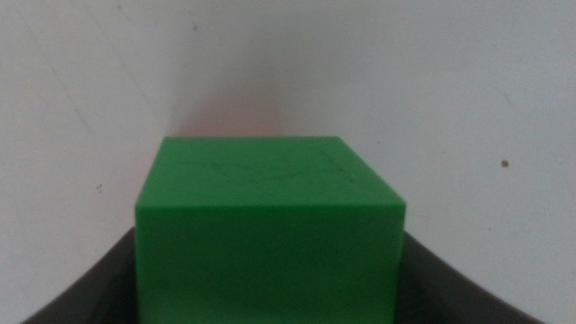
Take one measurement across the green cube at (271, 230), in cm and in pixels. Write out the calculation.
Real size ≈ 5.8 cm
Edges: (136, 230), (404, 230)
Size in pixels = 404 − 136 = 268 px
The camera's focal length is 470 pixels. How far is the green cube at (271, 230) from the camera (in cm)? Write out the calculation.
Depth = focal length × real size ÷ size in pixels = 470 × 5.8 ÷ 268 = 10.2 cm
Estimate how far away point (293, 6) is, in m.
0.188
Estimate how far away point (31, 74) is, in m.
0.181
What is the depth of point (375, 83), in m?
0.195
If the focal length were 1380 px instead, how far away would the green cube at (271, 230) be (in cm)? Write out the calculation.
Depth = focal length × real size ÷ size in pixels = 1380 × 5.8 ÷ 268 = 29.9 cm
